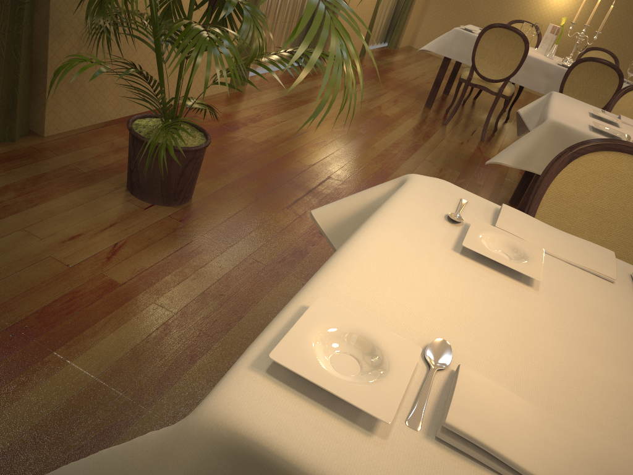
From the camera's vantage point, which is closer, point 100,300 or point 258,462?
point 258,462

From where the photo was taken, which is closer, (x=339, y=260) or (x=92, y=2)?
(x=339, y=260)

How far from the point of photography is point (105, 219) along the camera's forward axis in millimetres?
2162

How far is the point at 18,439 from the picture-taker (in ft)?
4.25

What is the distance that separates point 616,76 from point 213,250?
371 centimetres

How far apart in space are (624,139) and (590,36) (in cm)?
582

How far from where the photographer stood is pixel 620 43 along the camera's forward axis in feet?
24.4

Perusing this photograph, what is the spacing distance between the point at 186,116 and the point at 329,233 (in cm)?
224

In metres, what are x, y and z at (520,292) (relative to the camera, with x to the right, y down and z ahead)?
(0.38, 0.10, 1.01)

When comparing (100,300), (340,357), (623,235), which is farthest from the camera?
(100,300)

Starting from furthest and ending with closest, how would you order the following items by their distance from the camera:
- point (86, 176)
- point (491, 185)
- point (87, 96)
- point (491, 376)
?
1. point (491, 185)
2. point (87, 96)
3. point (86, 176)
4. point (491, 376)

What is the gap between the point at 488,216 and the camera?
1288 mm

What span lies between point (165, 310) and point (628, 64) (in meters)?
7.84

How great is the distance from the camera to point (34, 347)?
5.03ft

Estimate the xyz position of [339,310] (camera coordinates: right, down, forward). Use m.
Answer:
(0.03, 0.10, 0.76)

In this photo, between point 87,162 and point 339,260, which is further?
point 87,162

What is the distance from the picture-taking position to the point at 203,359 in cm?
168

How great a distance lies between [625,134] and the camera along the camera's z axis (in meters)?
2.74

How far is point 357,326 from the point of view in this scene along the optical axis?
0.74 meters

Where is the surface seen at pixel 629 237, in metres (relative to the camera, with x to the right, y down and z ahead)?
(0.89, 0.00, 1.56)

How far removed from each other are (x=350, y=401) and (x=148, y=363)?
3.72 feet

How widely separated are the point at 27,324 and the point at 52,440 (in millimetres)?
420

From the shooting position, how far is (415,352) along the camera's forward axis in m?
0.73
